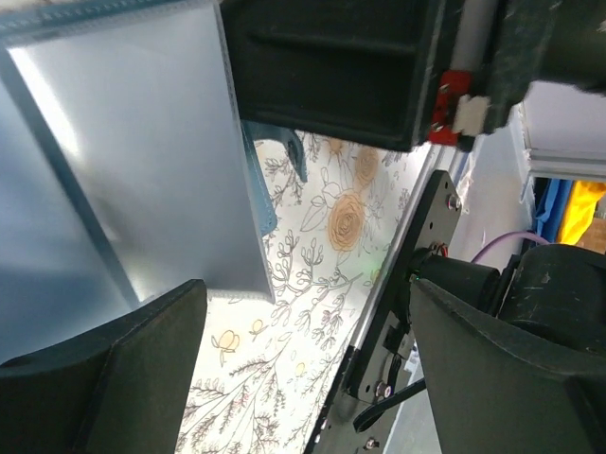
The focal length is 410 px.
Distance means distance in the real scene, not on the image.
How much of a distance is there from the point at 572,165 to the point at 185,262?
61.0cm

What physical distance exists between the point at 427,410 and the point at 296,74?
1.397 feet

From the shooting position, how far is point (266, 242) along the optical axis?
0.211 metres

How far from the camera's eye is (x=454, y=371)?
0.334 ft

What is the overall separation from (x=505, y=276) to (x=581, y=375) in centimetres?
26.5

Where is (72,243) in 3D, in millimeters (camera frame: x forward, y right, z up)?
(140, -78, -6)

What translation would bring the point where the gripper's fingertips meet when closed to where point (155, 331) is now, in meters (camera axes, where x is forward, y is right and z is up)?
(-0.048, -0.039, -0.005)

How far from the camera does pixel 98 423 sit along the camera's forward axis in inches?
2.94

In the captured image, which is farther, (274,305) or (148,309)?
(274,305)

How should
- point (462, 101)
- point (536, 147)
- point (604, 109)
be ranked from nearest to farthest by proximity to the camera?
point (462, 101) → point (604, 109) → point (536, 147)

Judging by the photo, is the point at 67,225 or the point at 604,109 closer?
the point at 67,225

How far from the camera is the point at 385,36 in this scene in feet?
0.337

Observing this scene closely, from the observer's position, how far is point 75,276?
143 millimetres

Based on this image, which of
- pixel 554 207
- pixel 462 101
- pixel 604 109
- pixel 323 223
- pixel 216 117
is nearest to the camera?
pixel 462 101

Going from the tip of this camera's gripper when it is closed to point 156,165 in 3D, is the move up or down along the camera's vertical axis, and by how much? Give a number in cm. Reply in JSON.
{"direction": "up", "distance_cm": 4.1}

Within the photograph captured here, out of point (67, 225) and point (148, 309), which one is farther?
point (67, 225)

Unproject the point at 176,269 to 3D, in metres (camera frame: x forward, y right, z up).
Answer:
(0.157, -0.048, -0.016)

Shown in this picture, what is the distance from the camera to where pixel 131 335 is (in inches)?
3.59

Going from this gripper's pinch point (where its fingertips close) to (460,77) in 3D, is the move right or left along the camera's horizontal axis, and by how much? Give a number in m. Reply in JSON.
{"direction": "right", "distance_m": 0.039}

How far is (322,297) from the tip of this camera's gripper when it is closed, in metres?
0.111

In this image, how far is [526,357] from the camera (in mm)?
73

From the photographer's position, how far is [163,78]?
12.1cm

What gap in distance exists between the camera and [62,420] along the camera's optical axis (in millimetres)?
64

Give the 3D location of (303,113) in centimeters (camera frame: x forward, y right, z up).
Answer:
(11.8, 0.0, 3.3)

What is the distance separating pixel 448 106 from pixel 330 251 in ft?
0.516

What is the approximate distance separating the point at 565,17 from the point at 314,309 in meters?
0.194

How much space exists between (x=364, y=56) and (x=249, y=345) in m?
0.157
